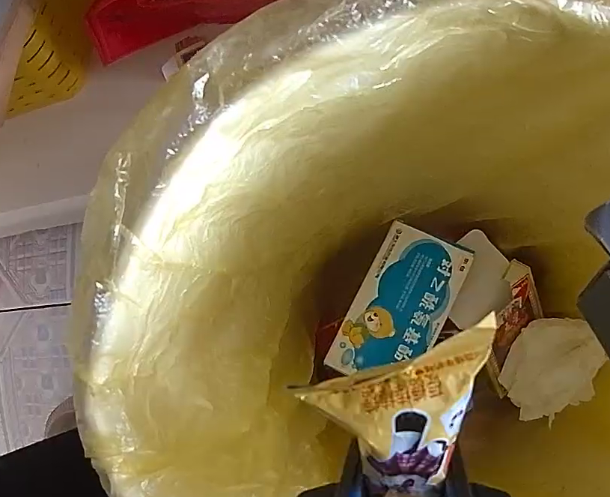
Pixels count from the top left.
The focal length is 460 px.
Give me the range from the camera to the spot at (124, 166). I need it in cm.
About 10.3 centimeters.
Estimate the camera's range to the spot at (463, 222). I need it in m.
Roughly 0.310 meters.
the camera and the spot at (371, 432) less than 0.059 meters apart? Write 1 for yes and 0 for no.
0
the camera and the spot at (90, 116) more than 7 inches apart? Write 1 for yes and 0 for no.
1
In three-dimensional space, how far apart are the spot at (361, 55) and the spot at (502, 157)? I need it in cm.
Around 12.0 centimeters, point to point.
